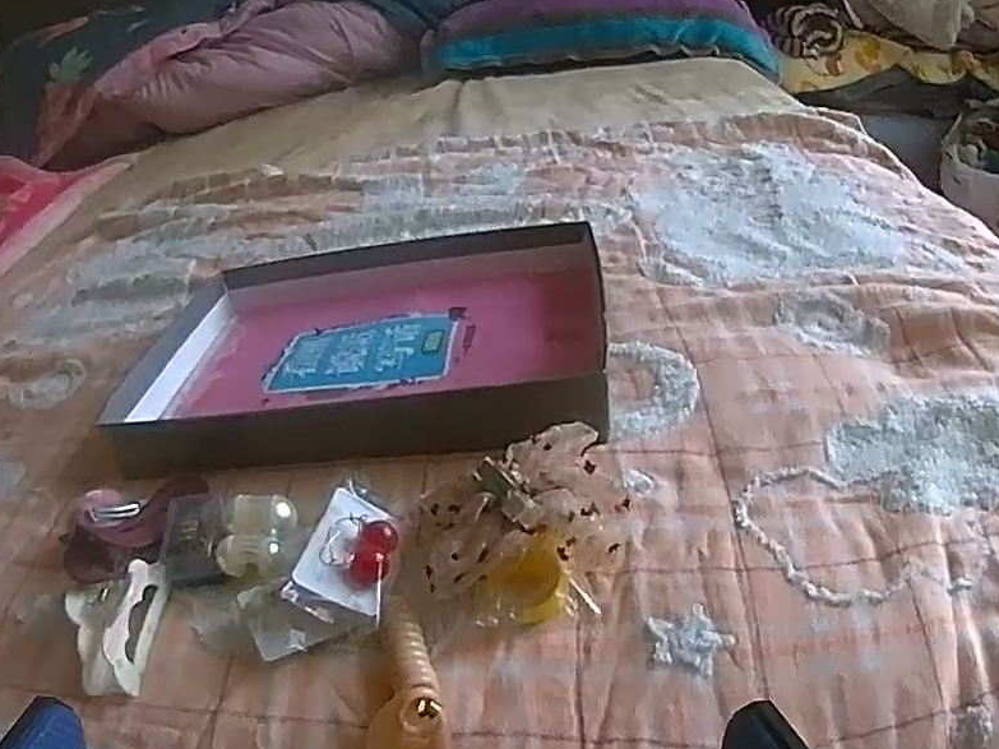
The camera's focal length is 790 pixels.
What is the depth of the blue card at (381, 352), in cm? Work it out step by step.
True size ≈ 12.6 cm
Edges: (270, 369), (452, 342)
Apparent size = sqrt((452 - 270)^2 + (369 - 342)^2) = 184 px
Depth = focal length * true size / apparent size = 790 * 12.6 / 184 = 54.1 cm
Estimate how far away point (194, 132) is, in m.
1.428
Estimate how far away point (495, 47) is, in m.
1.210
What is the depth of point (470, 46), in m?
1.222
